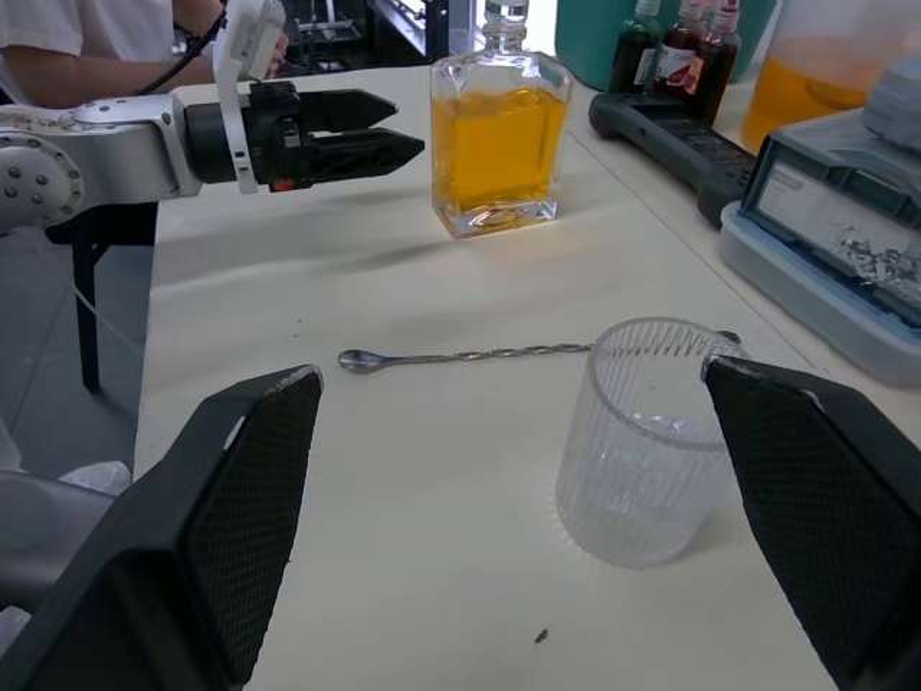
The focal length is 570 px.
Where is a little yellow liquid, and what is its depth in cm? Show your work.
Location: (494, 140)
Endpoints: (497, 93), (501, 229)
Apparent size = √((501 - 497)² + (229 - 93)²) = 136 px
Physical size ≈ 10.1 cm
Depth = focal length · physical size / apparent size = 570 · 10.1 / 136 = 42.3 cm
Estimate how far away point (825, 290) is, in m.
0.350
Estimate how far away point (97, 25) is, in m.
0.859
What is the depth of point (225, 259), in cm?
40.1
